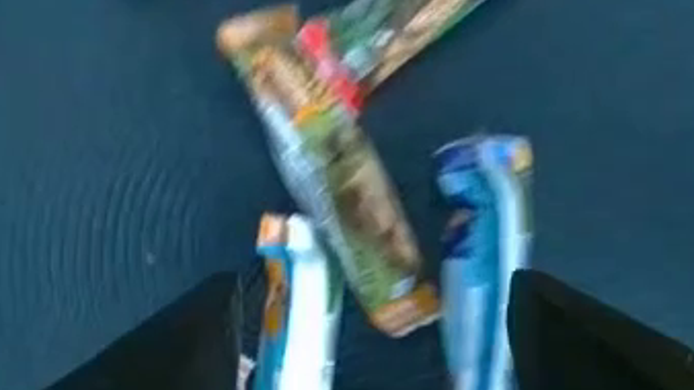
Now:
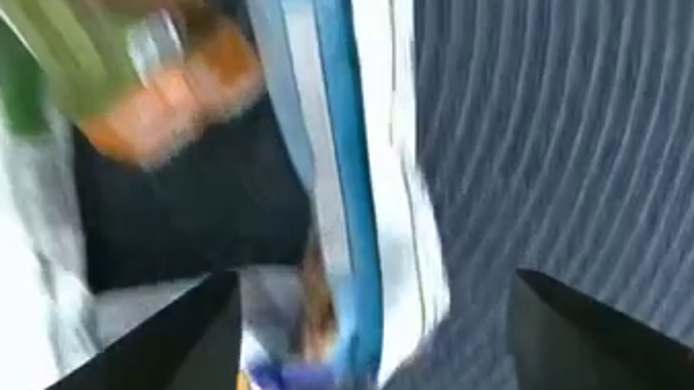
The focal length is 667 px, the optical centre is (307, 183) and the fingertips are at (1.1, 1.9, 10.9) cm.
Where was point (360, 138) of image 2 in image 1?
[493, 353]
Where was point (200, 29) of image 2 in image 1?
[417, 284]
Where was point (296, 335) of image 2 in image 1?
out of view
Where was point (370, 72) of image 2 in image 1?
[498, 327]
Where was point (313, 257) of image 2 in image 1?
out of view
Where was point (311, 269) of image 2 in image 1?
out of view
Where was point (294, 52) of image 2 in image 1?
[464, 307]
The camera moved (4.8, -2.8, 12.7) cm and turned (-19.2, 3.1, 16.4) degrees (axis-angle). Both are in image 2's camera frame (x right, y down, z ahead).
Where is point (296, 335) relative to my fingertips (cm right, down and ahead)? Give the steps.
In image 1: out of view, so can't triangulate
Depth ~ 13.2 cm
Right of the camera = (x - centre x) * depth / focal length = (296 - 307) * 13.2 / 667 = -0.2 cm
Down from the camera = (y - centre y) * depth / focal length = (335 - 183) * 13.2 / 667 = 3.0 cm
From the fingertips = (right, down, depth) - fingertips = (-0.2, 3.0, 13.2) - (1.1, 1.9, 10.9) = (-1.3, 1.1, 2.3) cm
Between the fingers? no
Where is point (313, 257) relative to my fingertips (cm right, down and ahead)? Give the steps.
In image 1: out of view, so can't triangulate
Depth ~ 13.0 cm
Right of the camera = (x - centre x) * depth / focal length = (313 - 307) * 13.0 / 667 = 0.1 cm
Down from the camera = (y - centre y) * depth / focal length = (257 - 183) * 13.0 / 667 = 1.4 cm
From the fingertips = (right, down, depth) - fingertips = (0.1, 1.4, 13.0) - (1.1, 1.9, 10.9) = (-1.0, -0.5, 2.1) cm
Between the fingers? no
